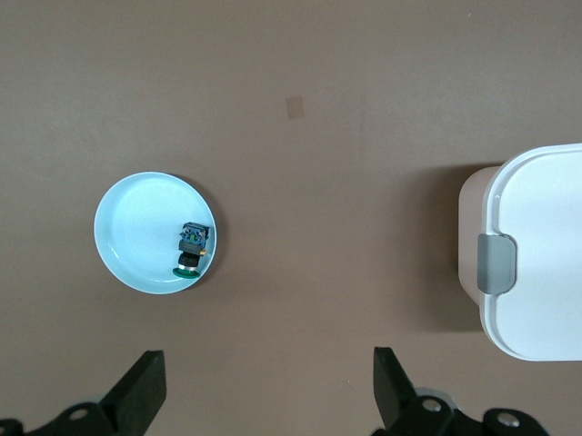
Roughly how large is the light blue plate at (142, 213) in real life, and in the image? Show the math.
Actual span ≈ 18.4 cm
Edges: (155, 173), (155, 293)
Span in the image = 293 - 173 = 120 px
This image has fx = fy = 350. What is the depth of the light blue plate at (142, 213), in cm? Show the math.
Depth = focal length * actual span / span in the image = 350 * 18.4 / 120 = 53.7 cm
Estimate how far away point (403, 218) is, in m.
0.518
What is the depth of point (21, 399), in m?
0.594
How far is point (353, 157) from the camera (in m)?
0.507
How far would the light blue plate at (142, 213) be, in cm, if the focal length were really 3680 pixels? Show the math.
Depth = focal length * actual span / span in the image = 3680 * 18.4 / 120 = 564.3 cm
